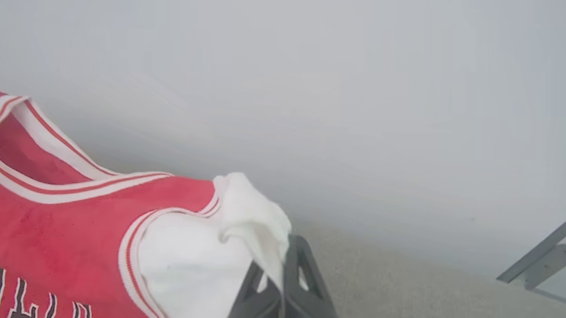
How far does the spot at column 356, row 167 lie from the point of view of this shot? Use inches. 21.0 in.
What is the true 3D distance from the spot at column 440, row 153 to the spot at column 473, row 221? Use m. 0.146 m.
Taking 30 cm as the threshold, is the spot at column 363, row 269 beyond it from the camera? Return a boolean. True
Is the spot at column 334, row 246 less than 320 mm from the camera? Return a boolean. False
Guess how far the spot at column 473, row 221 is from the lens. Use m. 0.533 m.
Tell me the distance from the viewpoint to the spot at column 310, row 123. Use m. 0.509 m.
